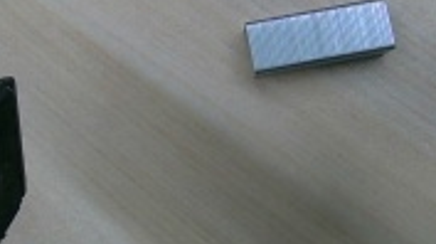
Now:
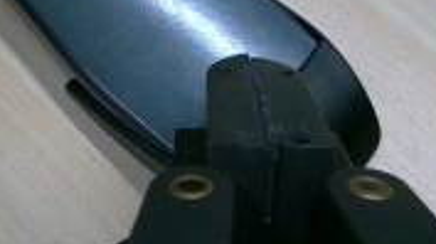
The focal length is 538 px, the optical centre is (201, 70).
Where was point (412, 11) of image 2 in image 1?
out of view
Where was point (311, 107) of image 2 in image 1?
on the gripper
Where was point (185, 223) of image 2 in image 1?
on the gripper
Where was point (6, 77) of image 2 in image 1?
out of view
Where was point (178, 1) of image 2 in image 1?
out of view
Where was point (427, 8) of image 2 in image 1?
out of view
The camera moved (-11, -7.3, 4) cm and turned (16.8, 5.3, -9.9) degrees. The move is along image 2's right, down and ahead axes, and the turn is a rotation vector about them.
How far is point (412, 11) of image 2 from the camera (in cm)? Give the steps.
Match in image 1: out of view, so can't triangulate
Estimated depth ~ 14.7 cm
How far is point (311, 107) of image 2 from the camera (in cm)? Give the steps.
Match in image 1: it moves with the camera, so can't triangulate
Estimated depth ~ 8.4 cm
